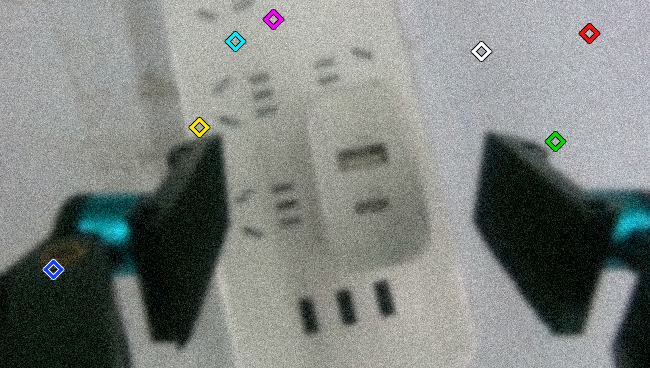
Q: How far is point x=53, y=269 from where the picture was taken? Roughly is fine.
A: Approximately 7 centimetres.
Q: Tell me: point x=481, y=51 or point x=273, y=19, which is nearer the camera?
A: Point x=273, y=19.
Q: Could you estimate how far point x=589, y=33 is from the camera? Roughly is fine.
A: Approximately 19 centimetres.
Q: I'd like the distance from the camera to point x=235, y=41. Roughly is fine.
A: Approximately 16 centimetres.
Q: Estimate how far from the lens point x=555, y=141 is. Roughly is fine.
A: Approximately 19 centimetres.
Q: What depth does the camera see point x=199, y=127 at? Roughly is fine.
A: Approximately 16 centimetres.
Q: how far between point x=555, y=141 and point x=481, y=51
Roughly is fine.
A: Approximately 5 centimetres.
